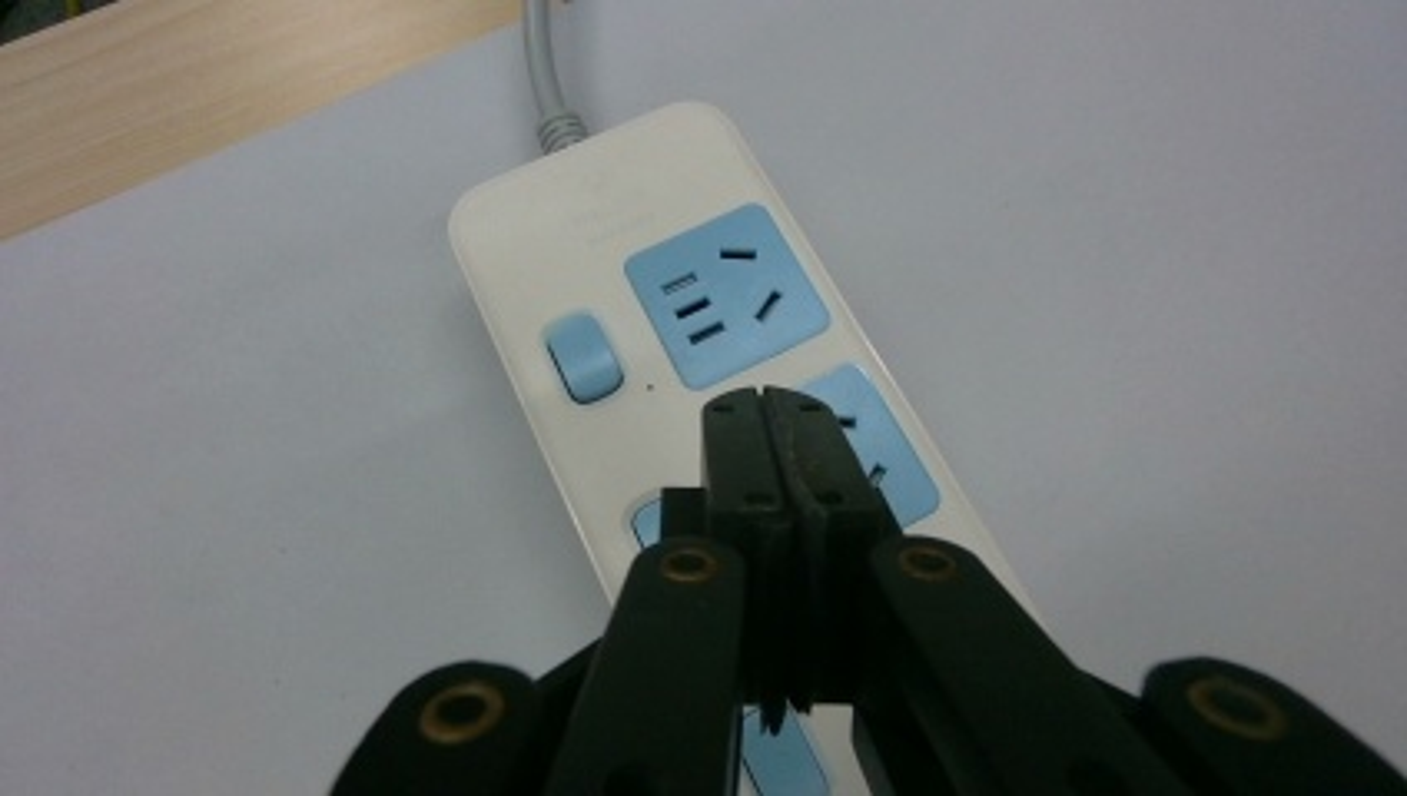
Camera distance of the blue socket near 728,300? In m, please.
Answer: about 0.151 metres
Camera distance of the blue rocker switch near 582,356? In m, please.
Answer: about 0.146 metres
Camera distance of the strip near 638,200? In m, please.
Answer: about 0.160 metres
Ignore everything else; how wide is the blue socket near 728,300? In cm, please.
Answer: about 3.4 centimetres
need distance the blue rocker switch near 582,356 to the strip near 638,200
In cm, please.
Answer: about 3.9 centimetres
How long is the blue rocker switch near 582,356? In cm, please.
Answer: about 1.9 centimetres
